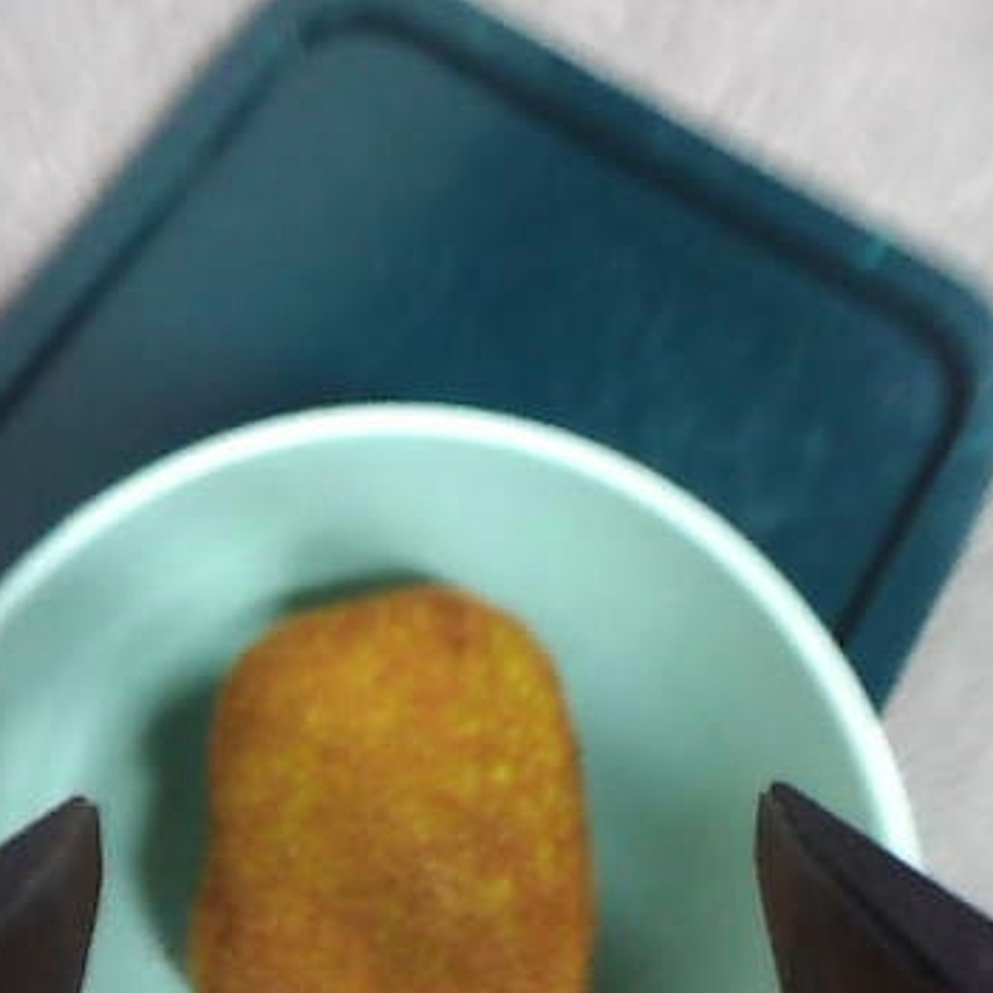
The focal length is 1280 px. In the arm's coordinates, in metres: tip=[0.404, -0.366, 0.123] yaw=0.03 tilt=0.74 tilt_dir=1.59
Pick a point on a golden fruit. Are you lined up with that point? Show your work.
Golden fruit: at (400, 850)
Spot straight below the gripper: (440, 875)
Gap right in the image: about -0.005 m
Gap up in the image: about 0.003 m
Image right, in the arm's axes = (cos(yaw), sin(yaw)) = (cos(0.03), sin(0.03)) = (1.000, 0.030)
Image up, in the arm's axes = (-sin(yaw), cos(yaw)) = (-0.030, 1.000)
Move = gap right * image right + gap up * image up = -0.005 * (1.000, 0.030) + 0.003 * (-0.030, 1.000) = (-0.005, 0.003) m
New position = tip + move = (0.404, -0.366) + (-0.005, 0.003) = (0.399, -0.363) m
Distance to move = sqrt((-0.005)^2 + 0.003^2) = 0.006 m
Lined up (within 0.02 m)? 0.006 < 0.02, so yes
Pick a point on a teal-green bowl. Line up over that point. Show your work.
Teal-green bowl: at (57, 646)
Spot straight below the gripper: (440, 875)
Gap right in the image: about -0.050 m
Gap up in the image: about 0.030 m
Image right, in the arm's axes = (cos(yaw), sin(yaw)) = (cos(0.03), sin(0.03)) = (1.000, 0.030)
Image up, in the arm's axes = (-sin(yaw), cos(yaw)) = (-0.030, 1.000)
Move = gap right * image right + gap up * image up = -0.050 * (1.000, 0.030) + 0.030 * (-0.030, 1.000) = (-0.051, 0.028) m
New position = tip + move = (0.404, -0.366) + (-0.051, 0.028) = (0.353, -0.338) m
Distance to move = sqrt((-0.051)^2 + 0.028^2) = 0.058 m
Lined up before moving (within 0.02 m)? 0.058 >= 0.02, so no
